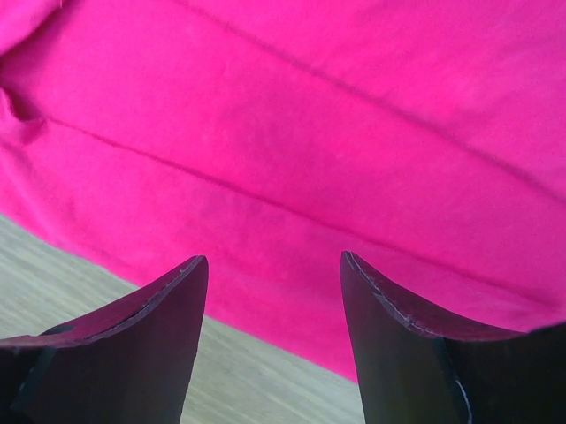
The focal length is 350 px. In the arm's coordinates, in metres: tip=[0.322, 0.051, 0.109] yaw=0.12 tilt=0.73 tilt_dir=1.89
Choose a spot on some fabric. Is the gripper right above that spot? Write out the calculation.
Fabric: pixel (292, 132)
Spot straight below the gripper: (297, 225)
Gap right in the picture ~ -0.002 m
Gap up in the picture ~ 0.057 m
Picture right, in the arm's axes = (cos(yaw), sin(yaw)) = (cos(0.12), sin(0.12)) = (0.993, 0.120)
Picture up, in the arm's axes = (-sin(yaw), cos(yaw)) = (-0.120, 0.993)
Move = gap right * picture right + gap up * picture up = -0.002 * (0.993, 0.120) + 0.057 * (-0.120, 0.993) = (-0.009, 0.056) m
Target = tip + move = (0.322, 0.051) + (-0.009, 0.056) = (0.313, 0.107) m
Length of the move = sqrt((-0.009)**2 + 0.056**2) = 0.057 m
Lined up (within 0.02 m)? 0.057 >= 0.02, so no
